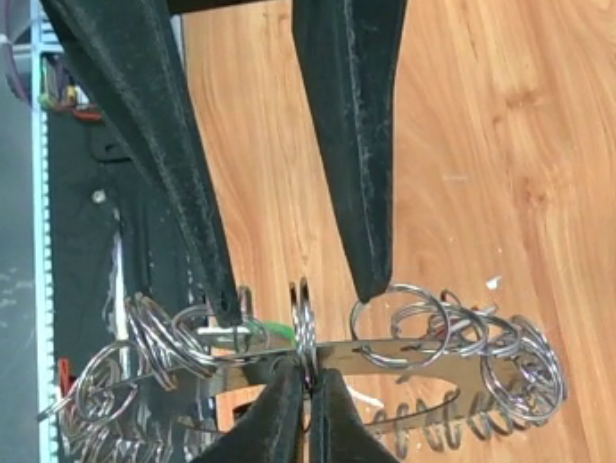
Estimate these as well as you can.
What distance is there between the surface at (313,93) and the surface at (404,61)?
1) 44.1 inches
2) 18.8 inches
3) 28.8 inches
2)
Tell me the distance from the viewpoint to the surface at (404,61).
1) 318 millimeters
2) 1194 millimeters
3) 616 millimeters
3)
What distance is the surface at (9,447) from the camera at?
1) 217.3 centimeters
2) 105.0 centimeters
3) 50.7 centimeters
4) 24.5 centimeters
3)
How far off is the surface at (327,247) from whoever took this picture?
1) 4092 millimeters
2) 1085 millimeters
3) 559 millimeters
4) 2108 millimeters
3)
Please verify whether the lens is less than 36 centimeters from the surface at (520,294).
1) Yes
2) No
2)
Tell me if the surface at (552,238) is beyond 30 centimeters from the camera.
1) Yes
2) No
1)
